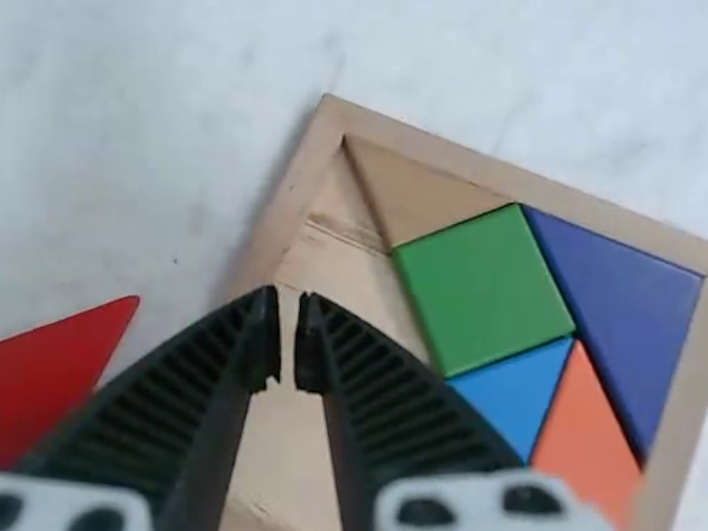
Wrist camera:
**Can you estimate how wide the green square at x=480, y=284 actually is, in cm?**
Roughly 3.4 centimetres

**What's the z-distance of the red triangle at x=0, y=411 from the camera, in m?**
Roughly 0.162 metres

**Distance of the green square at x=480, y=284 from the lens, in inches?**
Roughly 6.3 inches

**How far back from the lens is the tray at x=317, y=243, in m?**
Roughly 0.171 metres

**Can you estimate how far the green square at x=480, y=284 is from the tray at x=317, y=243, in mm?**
Roughly 43 millimetres

